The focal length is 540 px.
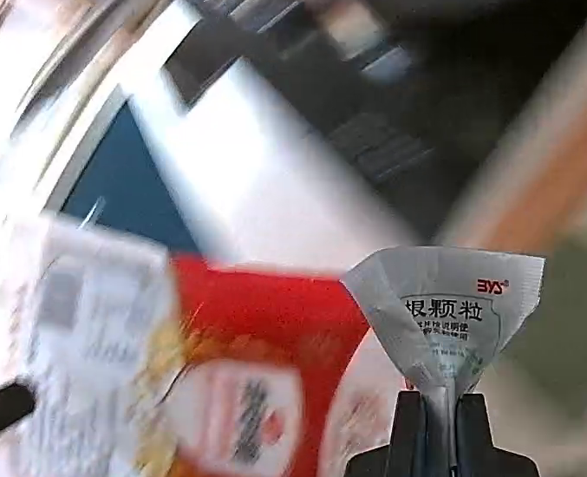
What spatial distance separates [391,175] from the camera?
0.313m

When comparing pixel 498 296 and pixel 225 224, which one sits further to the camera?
pixel 225 224

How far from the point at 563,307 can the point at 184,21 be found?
0.647 metres

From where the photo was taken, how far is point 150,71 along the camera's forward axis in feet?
2.286

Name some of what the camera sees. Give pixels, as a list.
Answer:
- small silver sachet (448, 312)

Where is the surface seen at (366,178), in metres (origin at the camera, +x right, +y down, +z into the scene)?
(0.044, -0.037, 0.327)

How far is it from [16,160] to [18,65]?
16.9 centimetres

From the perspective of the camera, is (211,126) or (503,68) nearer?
(503,68)

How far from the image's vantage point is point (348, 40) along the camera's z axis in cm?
40.1

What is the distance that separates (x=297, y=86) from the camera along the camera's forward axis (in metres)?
0.423

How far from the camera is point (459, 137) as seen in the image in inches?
11.33

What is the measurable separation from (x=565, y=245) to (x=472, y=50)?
0.494 feet

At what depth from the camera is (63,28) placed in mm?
843

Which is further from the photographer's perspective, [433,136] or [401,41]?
[401,41]

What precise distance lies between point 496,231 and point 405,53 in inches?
6.44

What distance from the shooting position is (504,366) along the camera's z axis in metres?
0.219

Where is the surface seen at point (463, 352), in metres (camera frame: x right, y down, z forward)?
(0.035, 0.024, 0.107)

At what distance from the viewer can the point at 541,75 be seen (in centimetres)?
26.3
